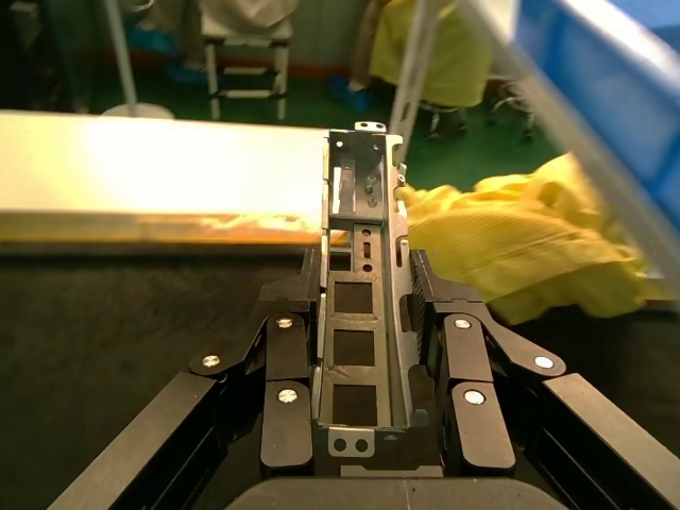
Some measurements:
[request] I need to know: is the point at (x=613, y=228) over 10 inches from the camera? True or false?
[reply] true
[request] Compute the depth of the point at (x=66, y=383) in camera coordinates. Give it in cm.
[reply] approximately 37.4 centimeters
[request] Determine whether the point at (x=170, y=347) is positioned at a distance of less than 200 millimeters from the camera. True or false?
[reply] false
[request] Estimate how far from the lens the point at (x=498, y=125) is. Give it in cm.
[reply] approximately 246.1 centimeters
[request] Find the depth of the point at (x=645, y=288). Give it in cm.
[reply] approximately 54.6 centimeters
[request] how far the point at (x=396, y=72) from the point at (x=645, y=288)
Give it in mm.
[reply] approximately 1862 millimeters
